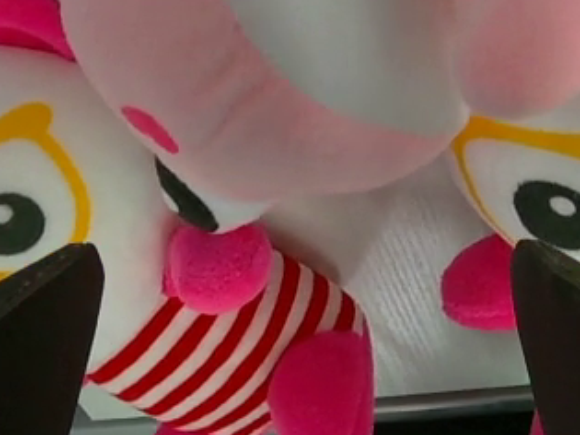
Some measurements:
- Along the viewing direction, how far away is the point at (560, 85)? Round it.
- 5 inches
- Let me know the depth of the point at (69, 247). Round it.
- 6 inches
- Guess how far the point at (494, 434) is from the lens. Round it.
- 13 inches
